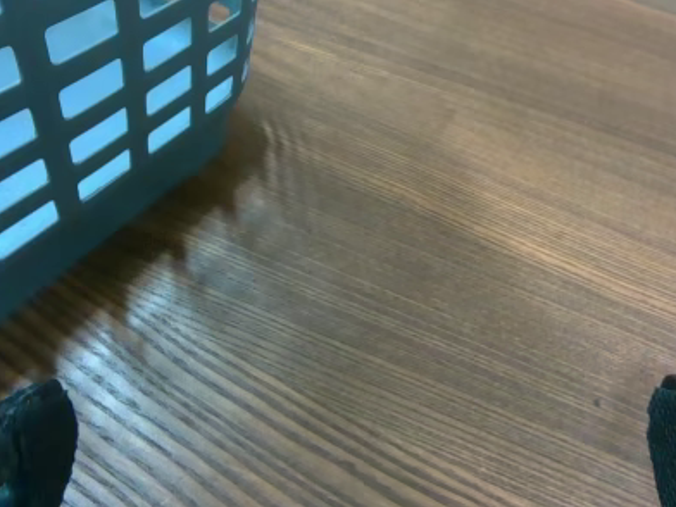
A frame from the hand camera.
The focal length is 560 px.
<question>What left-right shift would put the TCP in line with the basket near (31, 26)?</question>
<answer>My estimate is 9 centimetres to the left.</answer>
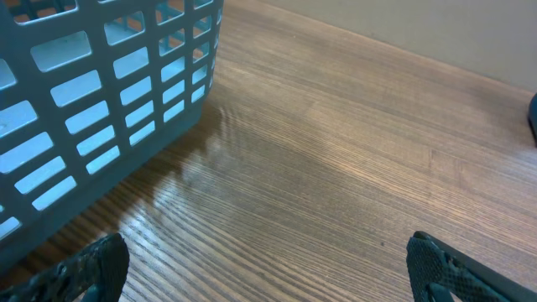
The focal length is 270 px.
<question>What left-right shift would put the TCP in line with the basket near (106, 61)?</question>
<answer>My estimate is 9 centimetres to the left.</answer>
